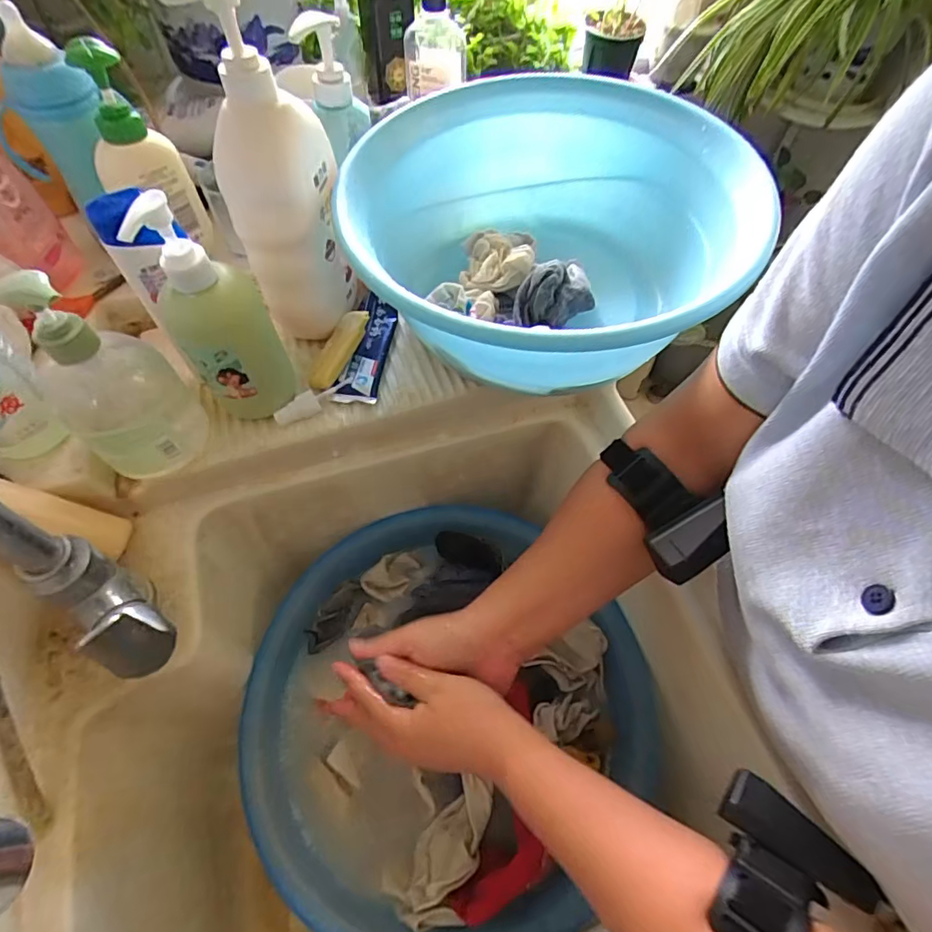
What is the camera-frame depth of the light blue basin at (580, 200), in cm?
45.7
